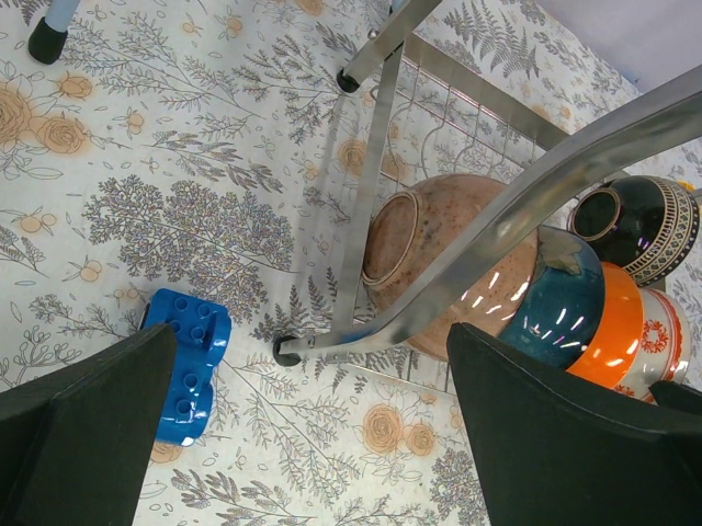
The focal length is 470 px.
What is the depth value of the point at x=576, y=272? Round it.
about 32 cm

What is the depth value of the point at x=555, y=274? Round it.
about 31 cm

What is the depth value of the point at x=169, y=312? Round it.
about 30 cm

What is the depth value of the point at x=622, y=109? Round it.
about 15 cm

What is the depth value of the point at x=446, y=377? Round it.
about 44 cm

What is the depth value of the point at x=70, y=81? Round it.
about 32 cm

